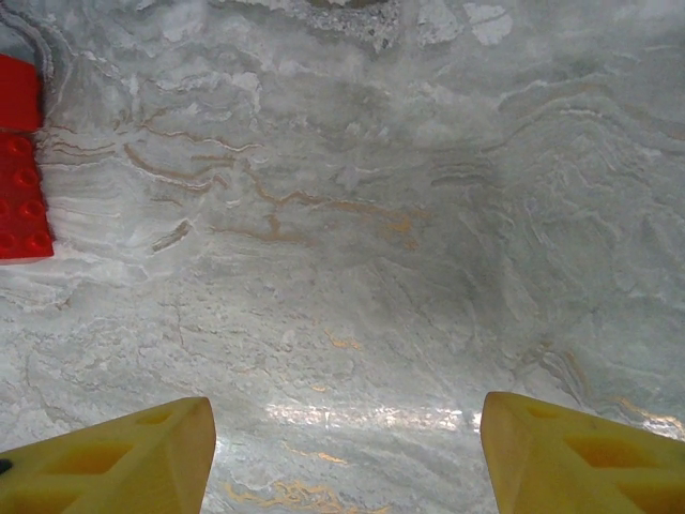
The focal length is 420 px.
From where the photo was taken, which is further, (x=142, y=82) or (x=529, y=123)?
(x=142, y=82)

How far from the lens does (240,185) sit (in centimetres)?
17.0

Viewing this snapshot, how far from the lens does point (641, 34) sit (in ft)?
0.387

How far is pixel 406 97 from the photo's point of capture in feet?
0.471

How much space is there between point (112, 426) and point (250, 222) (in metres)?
0.104

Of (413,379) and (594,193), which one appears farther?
(413,379)

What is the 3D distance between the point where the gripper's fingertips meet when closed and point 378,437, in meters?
0.070

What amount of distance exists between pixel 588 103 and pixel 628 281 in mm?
54

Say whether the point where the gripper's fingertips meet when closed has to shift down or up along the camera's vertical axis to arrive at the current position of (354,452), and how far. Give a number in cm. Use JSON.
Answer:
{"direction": "down", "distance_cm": 3.9}

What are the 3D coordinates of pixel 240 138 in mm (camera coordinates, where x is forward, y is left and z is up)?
(169, 42, 48)

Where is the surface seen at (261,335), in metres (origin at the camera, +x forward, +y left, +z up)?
(0.171, 0.034, -0.032)

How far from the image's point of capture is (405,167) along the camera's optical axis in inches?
5.71

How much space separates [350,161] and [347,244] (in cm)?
3.0

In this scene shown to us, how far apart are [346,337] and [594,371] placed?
0.269 ft

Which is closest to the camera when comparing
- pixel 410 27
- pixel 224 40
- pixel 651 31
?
pixel 651 31

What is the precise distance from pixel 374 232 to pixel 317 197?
0.085ft

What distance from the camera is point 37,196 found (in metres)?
0.212

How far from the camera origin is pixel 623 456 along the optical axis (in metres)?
0.069

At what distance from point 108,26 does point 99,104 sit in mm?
35

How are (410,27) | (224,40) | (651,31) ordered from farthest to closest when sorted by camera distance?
1. (224,40)
2. (410,27)
3. (651,31)

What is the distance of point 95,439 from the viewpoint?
7.1cm

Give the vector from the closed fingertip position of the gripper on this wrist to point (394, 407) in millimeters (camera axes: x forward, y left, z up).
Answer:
(58, -17, -19)

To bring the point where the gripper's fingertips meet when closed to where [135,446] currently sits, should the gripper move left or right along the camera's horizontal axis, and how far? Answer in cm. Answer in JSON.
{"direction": "left", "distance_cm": 3.6}

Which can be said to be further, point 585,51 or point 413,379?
point 413,379

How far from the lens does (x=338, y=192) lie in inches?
6.09

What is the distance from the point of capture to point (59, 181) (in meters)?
0.209

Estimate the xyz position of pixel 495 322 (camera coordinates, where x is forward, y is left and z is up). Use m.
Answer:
(0.137, -0.050, -0.022)
